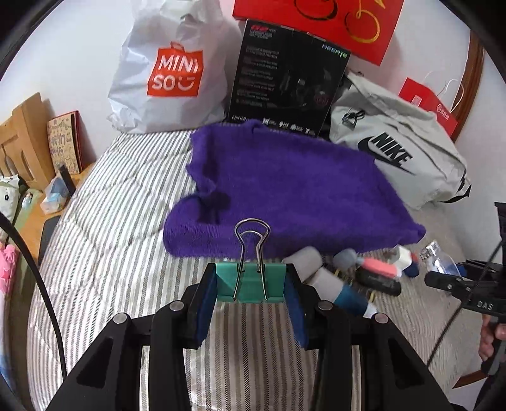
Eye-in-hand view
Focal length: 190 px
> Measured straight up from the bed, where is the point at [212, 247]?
Approximately 16mm
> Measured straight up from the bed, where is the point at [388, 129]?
Approximately 108mm
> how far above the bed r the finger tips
Approximately 50mm
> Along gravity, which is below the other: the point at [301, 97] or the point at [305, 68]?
The point at [301, 97]
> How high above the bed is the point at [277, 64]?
Approximately 147mm
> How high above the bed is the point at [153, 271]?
Approximately 0mm
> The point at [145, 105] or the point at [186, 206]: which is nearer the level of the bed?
The point at [186, 206]
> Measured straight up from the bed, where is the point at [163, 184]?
Approximately 0mm
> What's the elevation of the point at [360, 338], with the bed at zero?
Approximately 101mm
